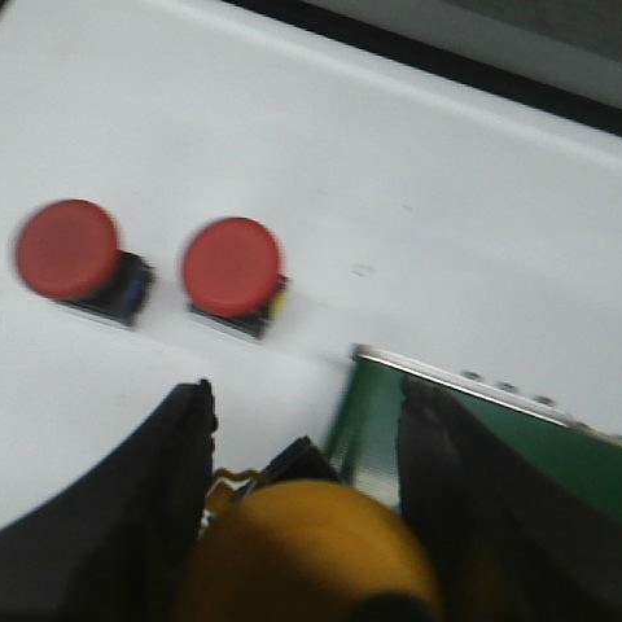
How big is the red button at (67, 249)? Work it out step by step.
Actual size ≈ 3.5 cm
Opposite edges: (16, 249), (117, 249)
Apparent size = 117 − 16 = 101 px
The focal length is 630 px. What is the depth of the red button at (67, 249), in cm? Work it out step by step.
Distance = focal length × actual size / apparent size = 630 × 3.5 / 101 = 21.8 cm
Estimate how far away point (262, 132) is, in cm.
32.6
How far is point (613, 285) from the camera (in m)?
0.32
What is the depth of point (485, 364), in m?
0.30
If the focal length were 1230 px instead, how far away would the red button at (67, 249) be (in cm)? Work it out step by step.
Distance = focal length × actual size / apparent size = 1230 × 3.5 / 101 = 42.6 cm
